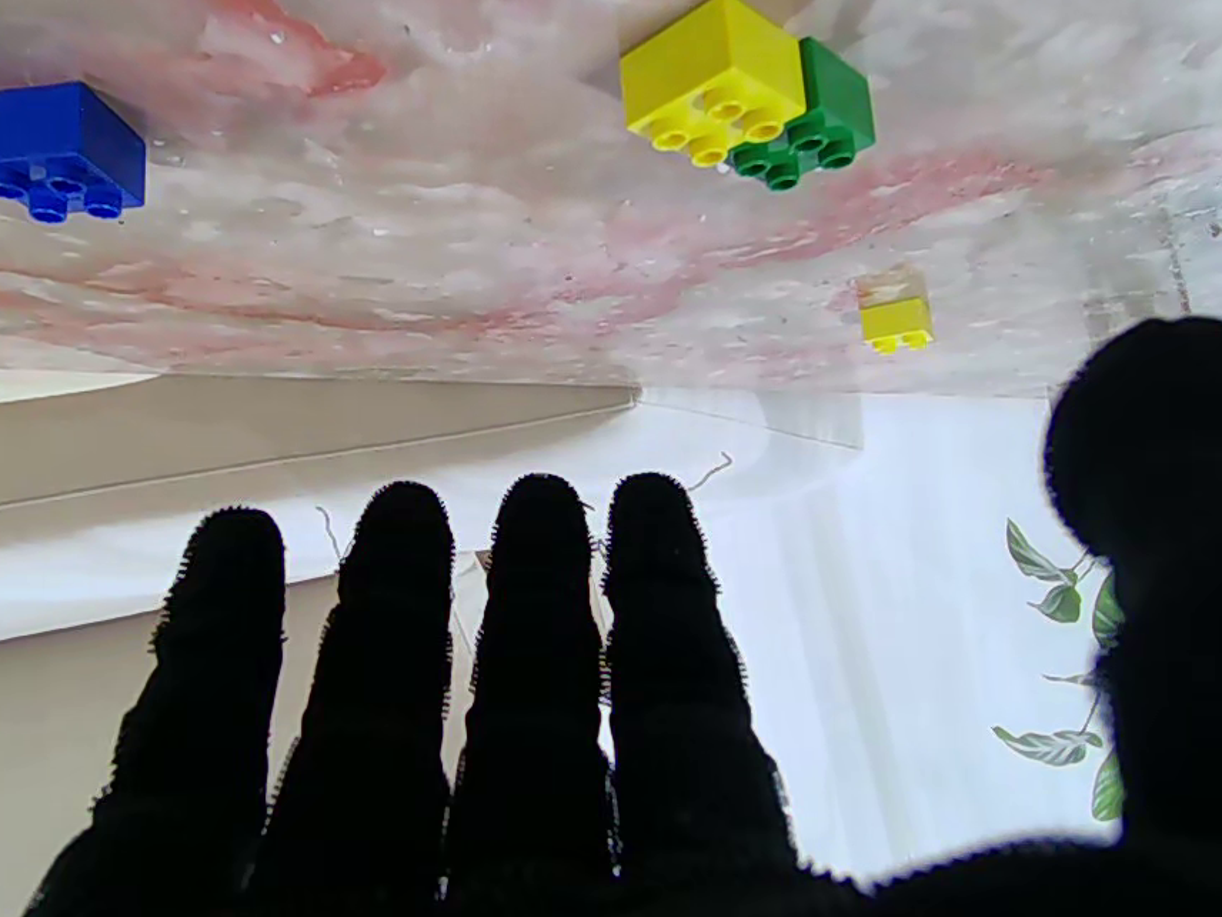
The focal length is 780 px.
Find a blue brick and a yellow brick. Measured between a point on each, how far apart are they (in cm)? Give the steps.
Blue brick: at (54, 152), depth ≈ 19.0 cm
Yellow brick: at (714, 87), depth ≈ 17.9 cm
Difference in the image plane ≈ 15.9 cm
Depth difference = 19.0 - 17.9 = 1.1 cm
Total distance = √(difference in the image plane² + depth difference²) = √(15.9² + 1.1²) = 15.9 cm
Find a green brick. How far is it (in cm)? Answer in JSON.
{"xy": [821, 142], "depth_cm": 20.1}
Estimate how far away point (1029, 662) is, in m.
0.755
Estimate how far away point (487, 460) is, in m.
0.573
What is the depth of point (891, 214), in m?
0.305
